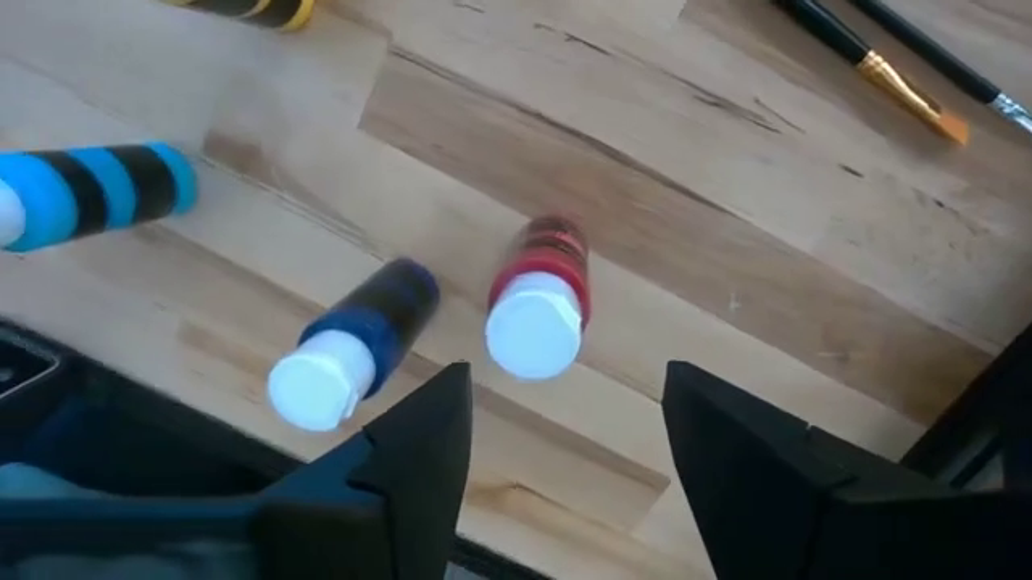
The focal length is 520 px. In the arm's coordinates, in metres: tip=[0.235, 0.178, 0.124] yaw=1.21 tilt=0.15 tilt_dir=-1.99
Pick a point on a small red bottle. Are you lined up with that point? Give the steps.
Small red bottle: at (539, 298)
Where the gripper would land: (584, 300)
Gap right in the picture ≈ -0.012 m
Gap up in the picture ≈ 0.004 m
Picture right, in the arm's axes = (cos(yaw), sin(yaw)) = (cos(1.21), sin(1.21)) = (0.353, 0.936)
Picture up, in the arm's axes = (-sin(yaw), cos(yaw)) = (-0.936, 0.353)
Move = gap right × picture right + gap up × picture up = -0.012 × (0.353, 0.936) + 0.004 × (-0.936, 0.353) = (-0.008, -0.010) m
Target = tip + move = (0.235, 0.178) + (-0.008, -0.010) = (0.227, 0.168) m
Length of the move = √((-0.008)² + (-0.010)²) = 0.013 m
Lined up (within 0.02 m)? 0.013 < 0.02, so yes
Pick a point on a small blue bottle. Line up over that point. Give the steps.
Small blue bottle: at (357, 340)
Where the gripper would land: (584, 300)
Gap right in the picture ≈ -0.075 m
Gap up in the picture ≈ -0.021 m
Picture right, in the arm's axes = (cos(yaw), sin(yaw)) = (cos(1.21), sin(1.21)) = (0.353, 0.936)
Picture up, in the arm's axes = (-sin(yaw), cos(yaw)) = (-0.936, 0.353)
Move = gap right × picture right + gap up × picture up = -0.075 × (0.353, 0.936) + (-0.021) × (-0.936, 0.353) = (-0.007, -0.078) m
Target = tip + move = (0.235, 0.178) + (-0.007, -0.078) = (0.228, 0.100) m
Length of the move = √((-0.007)² + (-0.078)²) = 0.078 m
Already lined up (within 0.02 m)? 0.078 ≥ 0.02, so no
